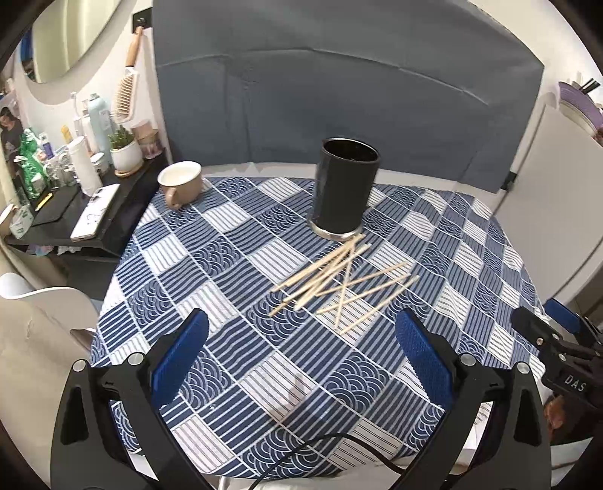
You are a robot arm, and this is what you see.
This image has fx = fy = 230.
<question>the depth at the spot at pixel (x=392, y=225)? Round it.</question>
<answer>19 in</answer>
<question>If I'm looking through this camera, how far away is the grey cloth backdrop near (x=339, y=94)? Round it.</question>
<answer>18 in</answer>
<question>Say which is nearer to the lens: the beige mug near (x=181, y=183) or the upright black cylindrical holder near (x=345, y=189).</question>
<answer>the upright black cylindrical holder</answer>
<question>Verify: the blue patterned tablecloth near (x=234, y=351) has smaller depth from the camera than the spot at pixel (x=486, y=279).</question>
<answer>yes</answer>
